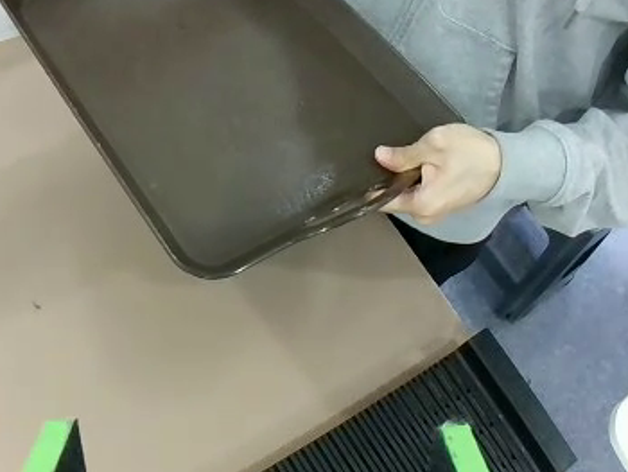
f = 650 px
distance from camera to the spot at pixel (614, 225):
24 inches
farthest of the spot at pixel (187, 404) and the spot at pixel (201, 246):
the spot at pixel (187, 404)
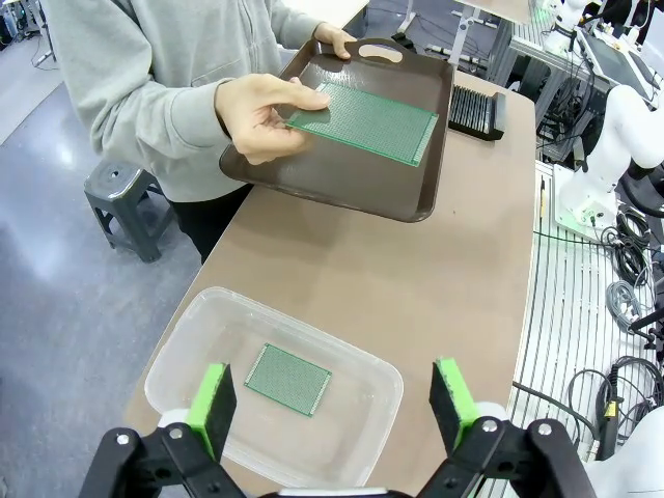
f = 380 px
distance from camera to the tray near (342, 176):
20 inches
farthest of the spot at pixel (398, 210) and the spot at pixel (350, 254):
the spot at pixel (350, 254)
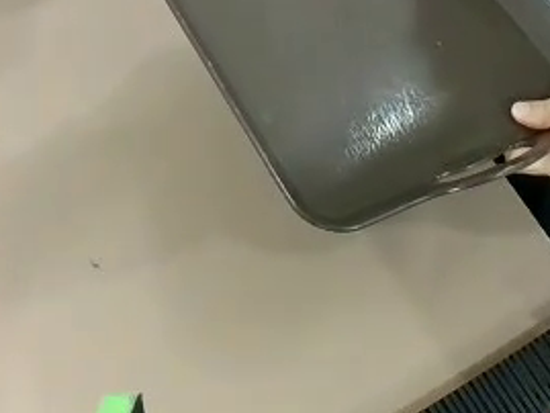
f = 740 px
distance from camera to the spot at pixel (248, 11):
22 inches
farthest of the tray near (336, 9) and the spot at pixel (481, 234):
the spot at pixel (481, 234)
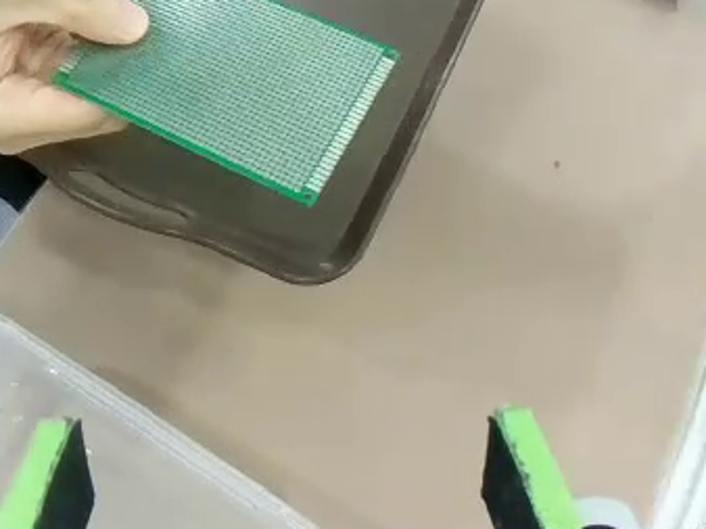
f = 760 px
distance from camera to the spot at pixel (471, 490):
22 inches
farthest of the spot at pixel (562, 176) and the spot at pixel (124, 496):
the spot at pixel (562, 176)
